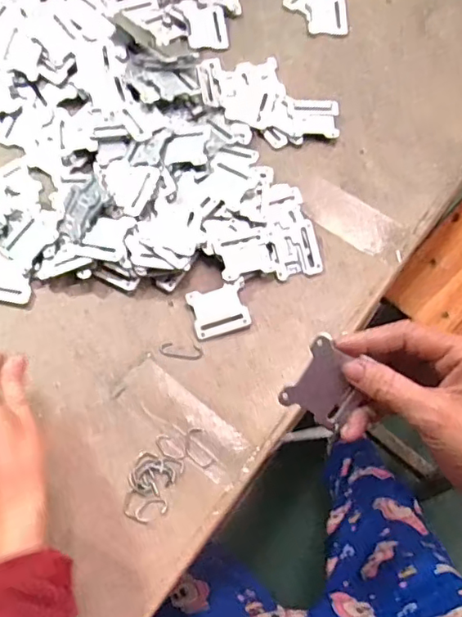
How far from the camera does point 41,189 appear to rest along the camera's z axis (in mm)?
556

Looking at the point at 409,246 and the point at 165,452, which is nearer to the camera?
the point at 165,452

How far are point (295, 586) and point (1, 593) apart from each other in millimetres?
881

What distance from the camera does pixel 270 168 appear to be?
22.25 inches

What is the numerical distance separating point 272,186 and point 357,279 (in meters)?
0.12

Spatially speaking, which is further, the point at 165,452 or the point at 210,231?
the point at 210,231

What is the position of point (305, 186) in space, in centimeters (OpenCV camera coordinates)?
(7.4, -11.9, 57.0)

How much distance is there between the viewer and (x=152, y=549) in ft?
1.43

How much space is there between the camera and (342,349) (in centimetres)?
32.7

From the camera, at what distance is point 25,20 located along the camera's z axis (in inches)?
23.38

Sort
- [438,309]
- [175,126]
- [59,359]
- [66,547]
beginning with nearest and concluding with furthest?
1. [66,547]
2. [59,359]
3. [175,126]
4. [438,309]

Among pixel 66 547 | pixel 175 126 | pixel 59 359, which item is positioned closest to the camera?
pixel 66 547

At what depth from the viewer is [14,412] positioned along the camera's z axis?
1.306 feet

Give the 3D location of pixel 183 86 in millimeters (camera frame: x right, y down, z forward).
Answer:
(-47, -219, 577)

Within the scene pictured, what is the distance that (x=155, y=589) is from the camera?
1.393 feet

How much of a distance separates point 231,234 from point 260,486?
2.444ft

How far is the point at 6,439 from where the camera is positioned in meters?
0.37

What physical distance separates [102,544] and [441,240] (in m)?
0.54

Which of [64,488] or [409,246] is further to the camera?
[409,246]

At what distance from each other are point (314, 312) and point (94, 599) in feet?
0.98

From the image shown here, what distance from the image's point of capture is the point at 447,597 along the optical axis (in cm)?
52.8

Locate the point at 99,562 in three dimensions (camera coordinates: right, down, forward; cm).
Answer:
(-10.3, 19.9, 43.2)

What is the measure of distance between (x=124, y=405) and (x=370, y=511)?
0.44 metres
